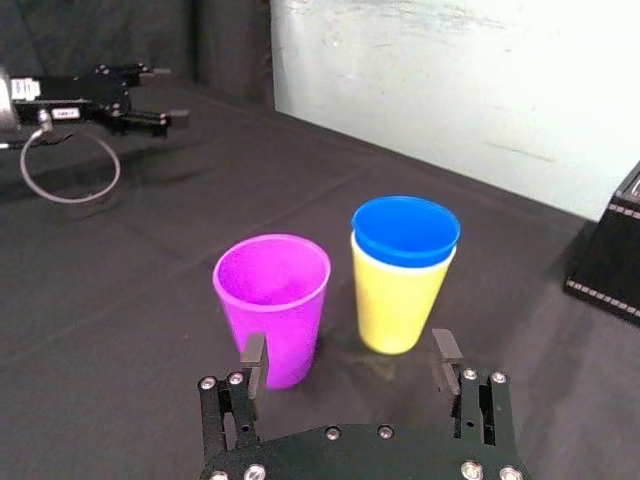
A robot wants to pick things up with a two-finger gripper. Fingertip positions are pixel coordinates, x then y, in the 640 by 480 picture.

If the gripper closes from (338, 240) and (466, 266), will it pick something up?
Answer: Yes

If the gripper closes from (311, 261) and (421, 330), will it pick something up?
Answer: No

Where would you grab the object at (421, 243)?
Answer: [[334, 249], [466, 273]]

